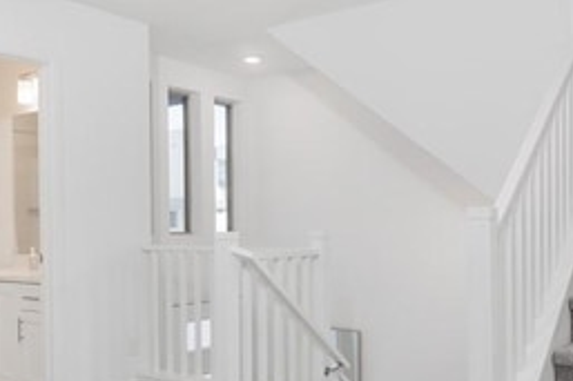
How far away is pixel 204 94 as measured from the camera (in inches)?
235

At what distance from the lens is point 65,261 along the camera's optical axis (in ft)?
13.6

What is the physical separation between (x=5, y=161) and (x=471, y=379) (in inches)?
175

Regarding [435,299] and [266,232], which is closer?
[435,299]

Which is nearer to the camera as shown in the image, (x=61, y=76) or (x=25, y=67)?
(x=61, y=76)

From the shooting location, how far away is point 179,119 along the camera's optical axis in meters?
5.97

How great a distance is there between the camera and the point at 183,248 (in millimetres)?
4408

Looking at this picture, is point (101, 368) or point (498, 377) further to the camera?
point (101, 368)

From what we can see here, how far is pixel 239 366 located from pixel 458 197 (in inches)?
97.9

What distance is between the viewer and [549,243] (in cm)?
294

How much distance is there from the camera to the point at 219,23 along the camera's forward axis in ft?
16.0

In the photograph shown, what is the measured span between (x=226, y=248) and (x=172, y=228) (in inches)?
106

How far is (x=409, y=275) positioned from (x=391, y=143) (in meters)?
1.02

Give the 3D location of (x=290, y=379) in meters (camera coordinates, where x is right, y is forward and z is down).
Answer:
(0.02, 3.63, 1.02)

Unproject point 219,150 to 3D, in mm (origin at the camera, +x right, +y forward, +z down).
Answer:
(-606, 6224, -346)

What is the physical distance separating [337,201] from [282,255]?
2.02 m

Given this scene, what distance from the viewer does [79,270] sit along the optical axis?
4221 mm

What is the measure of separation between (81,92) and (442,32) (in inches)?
89.1

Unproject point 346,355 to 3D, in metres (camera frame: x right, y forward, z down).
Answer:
(0.47, 5.41, 1.31)

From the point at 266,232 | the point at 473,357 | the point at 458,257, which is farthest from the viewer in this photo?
the point at 266,232

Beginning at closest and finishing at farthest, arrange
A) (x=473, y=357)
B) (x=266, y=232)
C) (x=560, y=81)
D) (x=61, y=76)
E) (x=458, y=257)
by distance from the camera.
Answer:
(x=473, y=357) < (x=560, y=81) < (x=61, y=76) < (x=458, y=257) < (x=266, y=232)

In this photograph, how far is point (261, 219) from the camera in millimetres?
6220

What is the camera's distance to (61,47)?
4.25 meters
